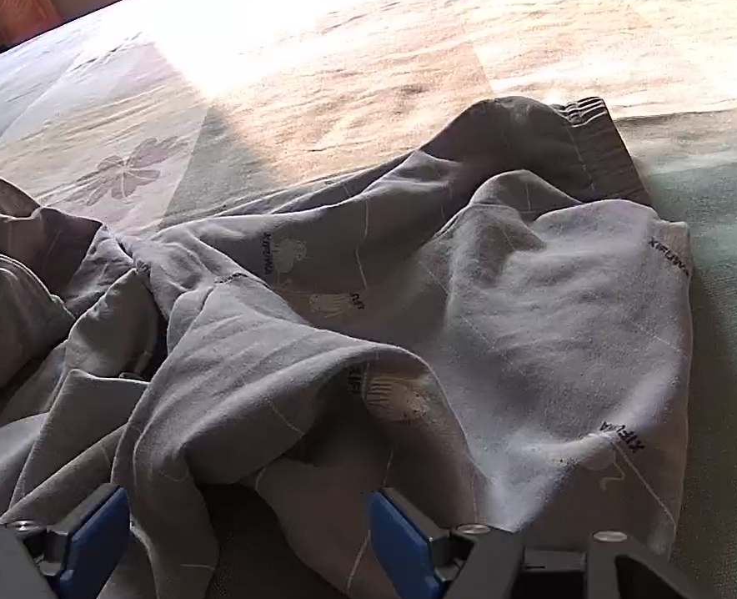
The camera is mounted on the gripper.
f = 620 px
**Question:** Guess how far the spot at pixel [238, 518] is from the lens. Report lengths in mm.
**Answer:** 214 millimetres

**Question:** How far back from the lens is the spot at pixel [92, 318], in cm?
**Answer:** 28.0 centimetres

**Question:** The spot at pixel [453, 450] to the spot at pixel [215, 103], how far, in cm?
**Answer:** 44.4 centimetres

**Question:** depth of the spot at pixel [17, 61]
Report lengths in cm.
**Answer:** 120.5 centimetres

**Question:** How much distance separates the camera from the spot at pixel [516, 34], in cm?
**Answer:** 50.4 centimetres

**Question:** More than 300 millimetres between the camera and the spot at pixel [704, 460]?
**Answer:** no

